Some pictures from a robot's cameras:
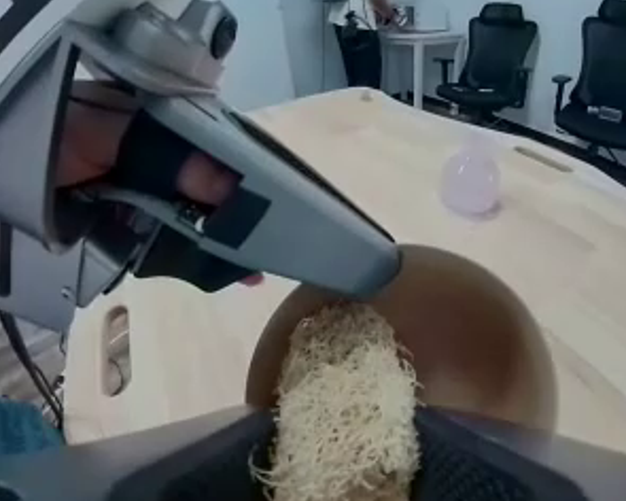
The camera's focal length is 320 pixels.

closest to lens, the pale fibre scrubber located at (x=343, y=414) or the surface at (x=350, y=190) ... the pale fibre scrubber located at (x=343, y=414)
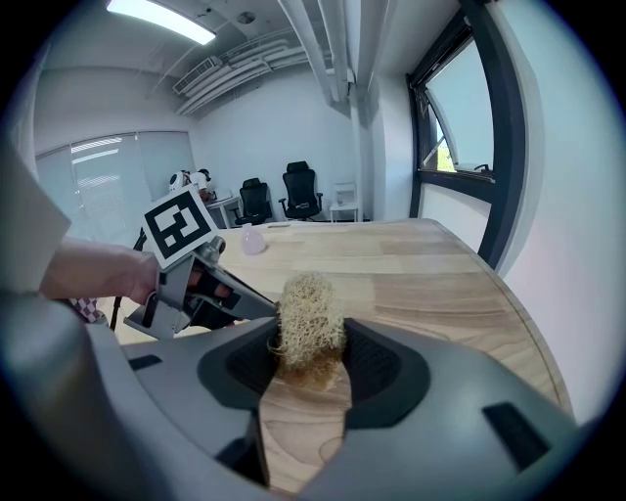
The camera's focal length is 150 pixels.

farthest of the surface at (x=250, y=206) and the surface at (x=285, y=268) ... the surface at (x=250, y=206)
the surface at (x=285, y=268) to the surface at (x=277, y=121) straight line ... 2632 millimeters
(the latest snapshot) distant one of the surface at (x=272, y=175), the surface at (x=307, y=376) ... the surface at (x=272, y=175)
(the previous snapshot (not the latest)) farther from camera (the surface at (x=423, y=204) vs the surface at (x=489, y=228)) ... the surface at (x=423, y=204)
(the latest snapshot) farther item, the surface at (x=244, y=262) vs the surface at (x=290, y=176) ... the surface at (x=290, y=176)
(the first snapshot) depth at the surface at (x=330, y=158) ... 549 millimeters
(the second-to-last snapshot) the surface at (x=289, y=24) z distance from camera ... 2387 millimeters
